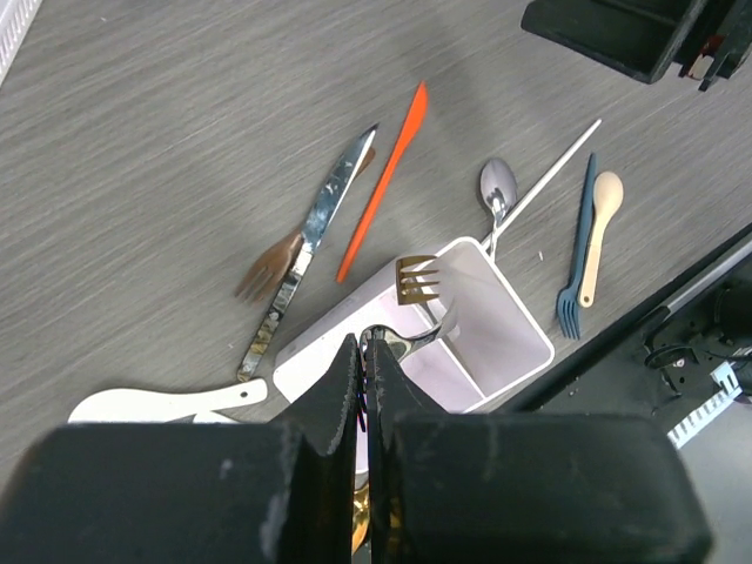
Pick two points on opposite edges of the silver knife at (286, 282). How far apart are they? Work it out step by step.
Real size ~ 22.0 cm
Edge pixels: (238, 378), (363, 133)
Size in the image = sqrt((363 - 238)**2 + (378 - 133)**2) = 275 px
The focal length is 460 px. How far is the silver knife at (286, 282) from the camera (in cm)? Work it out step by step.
Distance = focal length * real size / size in the image = 460 * 22.0 / 275 = 36.8 cm
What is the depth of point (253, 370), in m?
0.362
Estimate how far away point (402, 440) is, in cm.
3.9
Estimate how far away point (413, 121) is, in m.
0.395
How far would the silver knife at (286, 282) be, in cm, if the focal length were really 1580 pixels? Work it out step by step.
Distance = focal length * real size / size in the image = 1580 * 22.0 / 275 = 126.4 cm
